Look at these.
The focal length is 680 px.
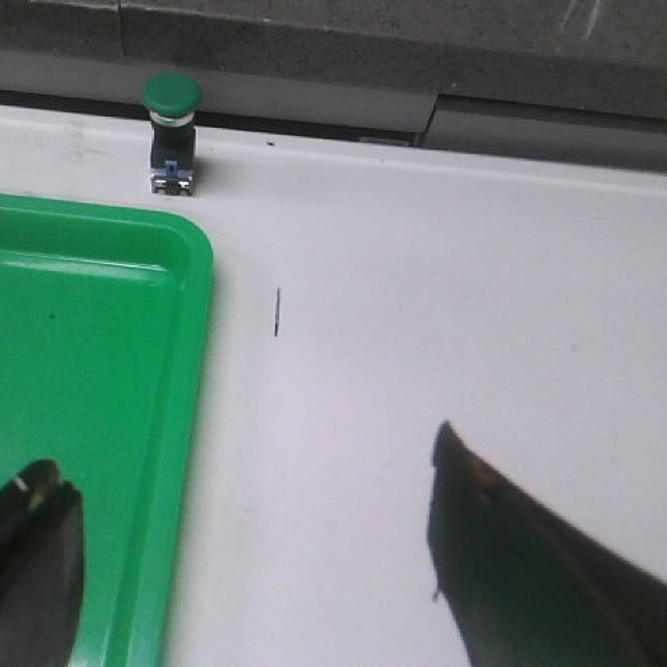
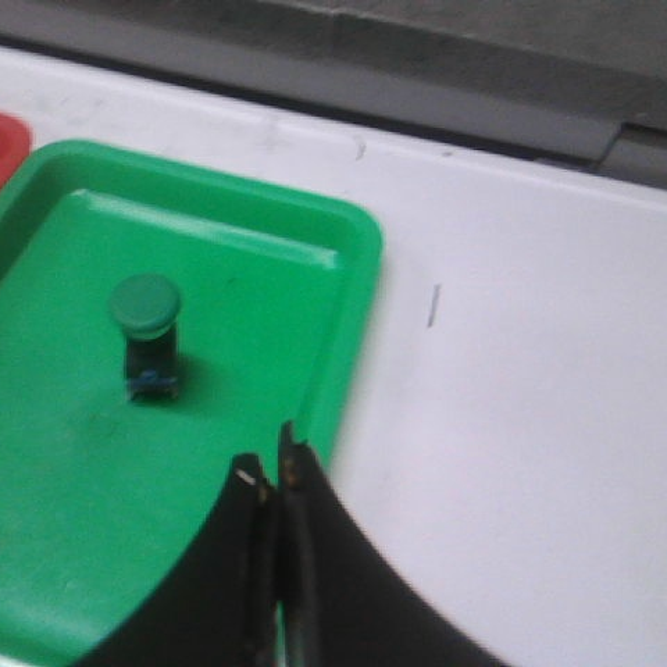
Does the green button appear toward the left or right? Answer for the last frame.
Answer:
Left.
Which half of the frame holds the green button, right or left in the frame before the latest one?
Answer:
Left.
